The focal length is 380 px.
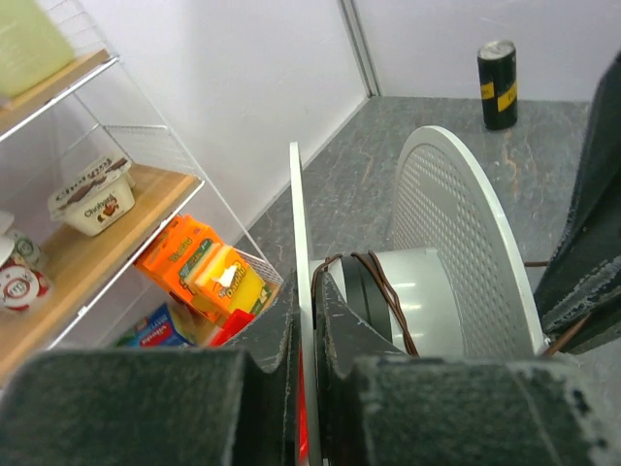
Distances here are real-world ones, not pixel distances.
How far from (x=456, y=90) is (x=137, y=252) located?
0.739 meters

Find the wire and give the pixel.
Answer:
(385, 292)

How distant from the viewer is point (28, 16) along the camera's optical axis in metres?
0.354

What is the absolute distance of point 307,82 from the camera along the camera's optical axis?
84.1cm

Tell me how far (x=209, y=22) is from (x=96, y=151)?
0.293m

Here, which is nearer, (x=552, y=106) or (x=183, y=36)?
(x=183, y=36)

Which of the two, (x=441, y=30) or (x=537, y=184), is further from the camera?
(x=441, y=30)

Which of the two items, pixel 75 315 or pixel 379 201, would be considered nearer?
pixel 75 315

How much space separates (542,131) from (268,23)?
54.4cm

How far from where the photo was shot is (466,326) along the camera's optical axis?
0.508 ft

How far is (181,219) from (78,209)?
177mm

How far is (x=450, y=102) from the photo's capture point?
0.811m

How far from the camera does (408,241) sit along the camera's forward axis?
0.719ft

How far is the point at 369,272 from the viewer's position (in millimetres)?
175

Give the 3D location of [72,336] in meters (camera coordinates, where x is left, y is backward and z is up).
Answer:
(0.386, -0.595, -0.162)

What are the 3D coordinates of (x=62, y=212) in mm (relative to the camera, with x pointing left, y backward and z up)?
(298, -442, 26)

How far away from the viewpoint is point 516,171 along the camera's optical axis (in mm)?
615

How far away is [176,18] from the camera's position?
613mm
